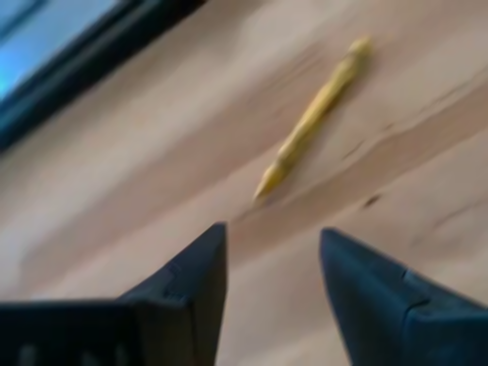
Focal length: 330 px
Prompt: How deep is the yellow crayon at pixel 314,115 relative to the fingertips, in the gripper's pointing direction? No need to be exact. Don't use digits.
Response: Seven centimetres

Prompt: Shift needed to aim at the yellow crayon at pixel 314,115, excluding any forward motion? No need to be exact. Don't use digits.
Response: Right two centimetres and up three centimetres

